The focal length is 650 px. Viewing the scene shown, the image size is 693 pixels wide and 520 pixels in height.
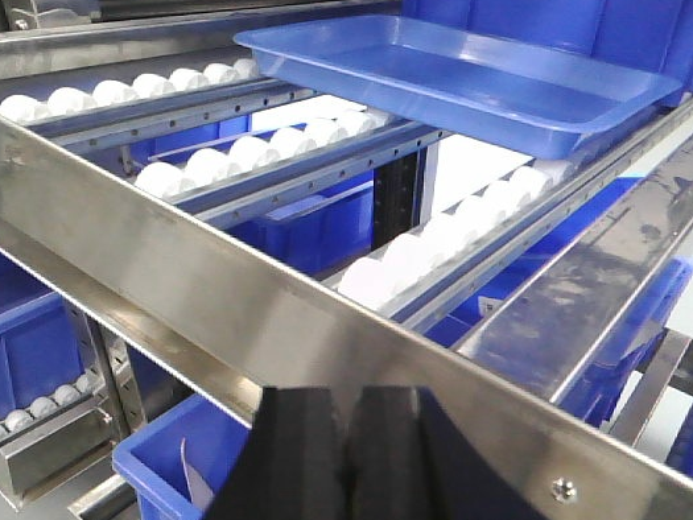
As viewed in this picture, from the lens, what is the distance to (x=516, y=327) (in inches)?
10.27

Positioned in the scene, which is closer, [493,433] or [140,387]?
[493,433]

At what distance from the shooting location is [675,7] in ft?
1.966

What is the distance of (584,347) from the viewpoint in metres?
0.254

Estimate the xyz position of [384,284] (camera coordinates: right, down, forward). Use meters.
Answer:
(0.019, 0.012, 0.334)

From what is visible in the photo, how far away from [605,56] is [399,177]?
0.451 metres

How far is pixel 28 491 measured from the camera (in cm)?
95.1

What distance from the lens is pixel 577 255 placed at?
31.7 centimetres

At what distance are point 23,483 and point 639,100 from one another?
0.919 metres

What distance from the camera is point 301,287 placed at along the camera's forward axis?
0.276 metres

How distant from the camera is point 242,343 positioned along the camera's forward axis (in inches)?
12.53

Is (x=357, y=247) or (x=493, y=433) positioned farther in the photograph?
(x=357, y=247)

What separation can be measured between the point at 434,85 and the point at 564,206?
0.244m

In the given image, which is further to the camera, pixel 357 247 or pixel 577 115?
pixel 357 247

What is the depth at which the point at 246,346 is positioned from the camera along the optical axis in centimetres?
31.7

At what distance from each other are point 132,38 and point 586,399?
552 millimetres

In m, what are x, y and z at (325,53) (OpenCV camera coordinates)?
(-0.022, -0.219, 0.692)

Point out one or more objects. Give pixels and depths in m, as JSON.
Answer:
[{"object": "blue tray", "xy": [461, 81], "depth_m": 0.685}]
